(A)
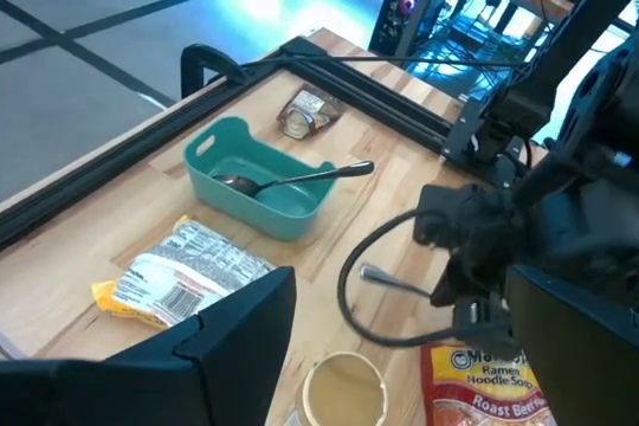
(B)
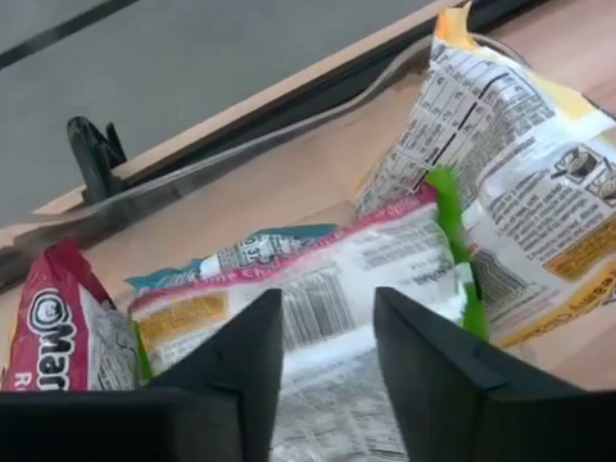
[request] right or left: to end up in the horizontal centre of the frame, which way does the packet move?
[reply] left
